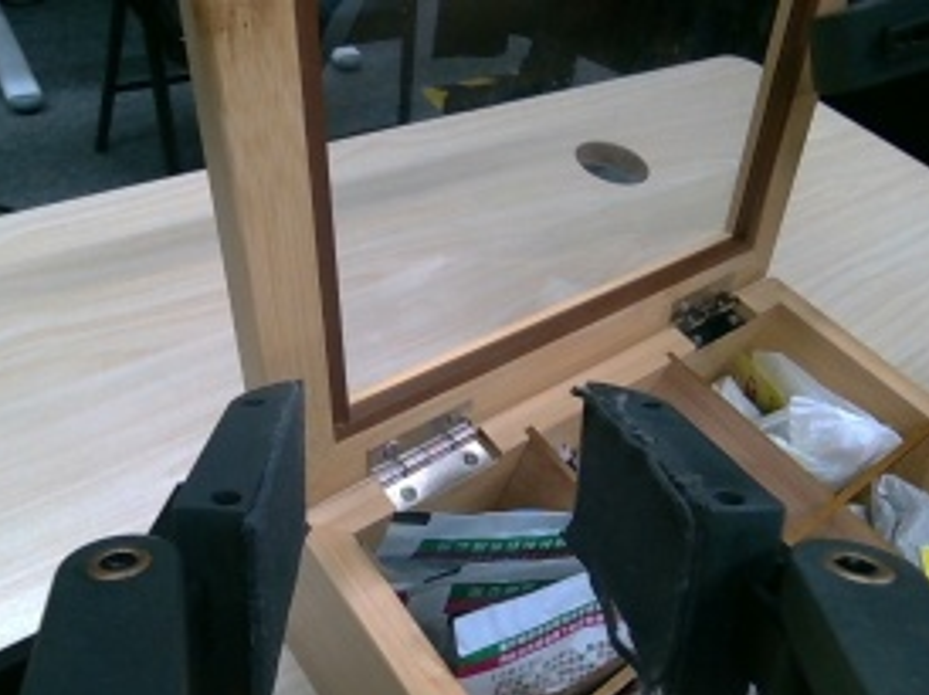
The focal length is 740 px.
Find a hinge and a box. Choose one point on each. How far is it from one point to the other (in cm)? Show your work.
Hinge: pixel (439, 452), depth ≈ 21.6 cm
Box: pixel (517, 296), depth ≈ 23.0 cm
Offset across the image ≈ 5.4 cm
Depth offset = 23.0 - 21.6 = 1.4 cm
Total distance = √(offset across the image² + depth offset²) = √(5.4² + 1.4²) = 5.6 cm
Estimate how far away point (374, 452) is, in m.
0.206
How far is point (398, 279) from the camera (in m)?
0.207
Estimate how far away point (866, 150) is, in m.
0.547
